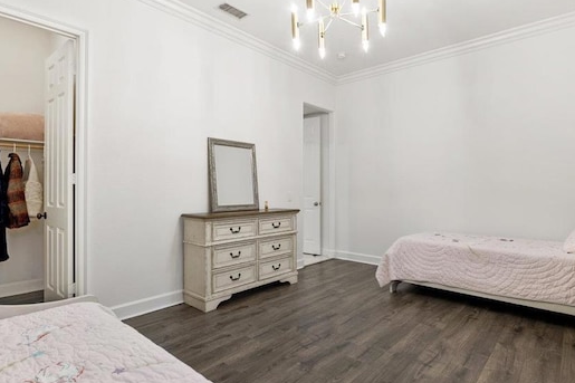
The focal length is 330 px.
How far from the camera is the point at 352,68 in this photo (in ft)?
16.7

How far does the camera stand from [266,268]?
12.3 ft

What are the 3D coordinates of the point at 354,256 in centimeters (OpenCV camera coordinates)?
(107, 102, 524)

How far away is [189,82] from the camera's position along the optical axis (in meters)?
3.50

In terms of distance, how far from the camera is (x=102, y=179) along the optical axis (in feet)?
9.48

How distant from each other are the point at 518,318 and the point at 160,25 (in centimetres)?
433

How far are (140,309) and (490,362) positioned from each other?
9.41 feet

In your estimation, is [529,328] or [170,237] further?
[170,237]

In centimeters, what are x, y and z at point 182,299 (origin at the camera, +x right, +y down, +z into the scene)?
(-106, 110, 343)

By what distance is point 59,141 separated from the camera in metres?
2.88

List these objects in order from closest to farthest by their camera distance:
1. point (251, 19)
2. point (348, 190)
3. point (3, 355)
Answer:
point (3, 355)
point (251, 19)
point (348, 190)

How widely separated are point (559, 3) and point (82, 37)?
4.47m

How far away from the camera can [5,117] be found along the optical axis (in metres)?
3.59

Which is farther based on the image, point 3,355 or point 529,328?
point 529,328

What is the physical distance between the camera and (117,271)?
2.99m

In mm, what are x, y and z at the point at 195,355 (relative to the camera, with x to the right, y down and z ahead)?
(-631, 1136, 2342)

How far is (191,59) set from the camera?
138 inches

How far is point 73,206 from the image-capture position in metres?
2.78

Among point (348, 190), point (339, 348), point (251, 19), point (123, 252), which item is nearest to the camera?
point (339, 348)

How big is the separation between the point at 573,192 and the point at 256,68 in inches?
152

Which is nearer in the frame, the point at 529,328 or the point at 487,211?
the point at 529,328

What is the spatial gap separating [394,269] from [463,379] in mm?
1670

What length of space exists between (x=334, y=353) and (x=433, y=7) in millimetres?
3362
